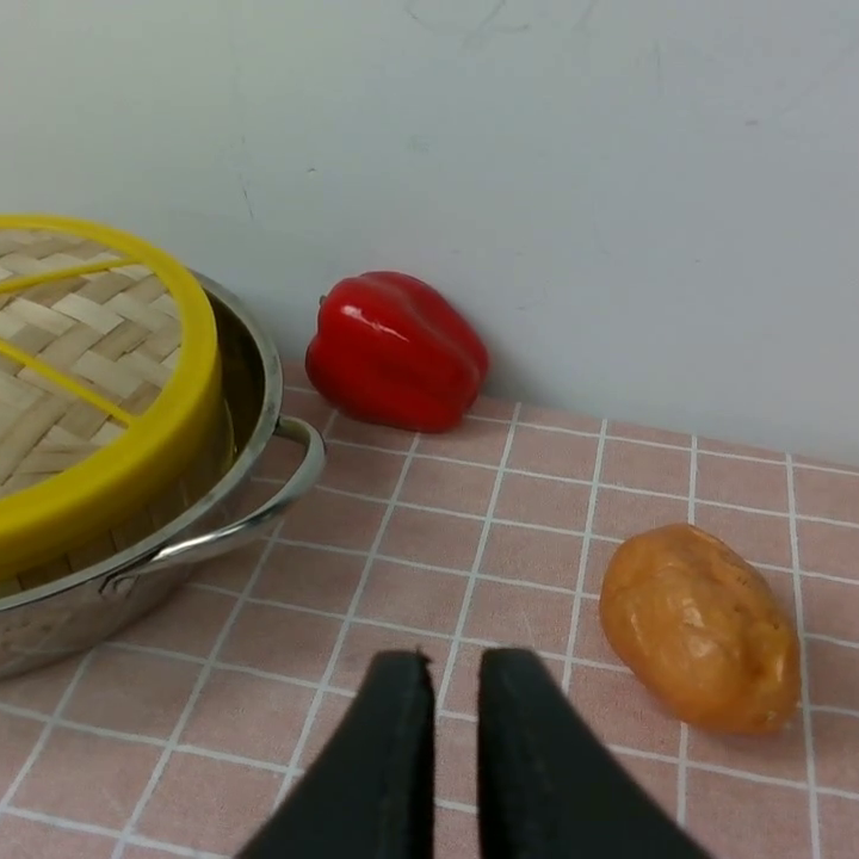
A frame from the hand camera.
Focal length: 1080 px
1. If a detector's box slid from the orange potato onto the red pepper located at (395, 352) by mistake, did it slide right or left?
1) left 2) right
1) left
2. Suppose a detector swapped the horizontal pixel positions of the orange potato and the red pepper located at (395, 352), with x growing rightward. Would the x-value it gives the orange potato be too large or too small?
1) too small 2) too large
1) too small
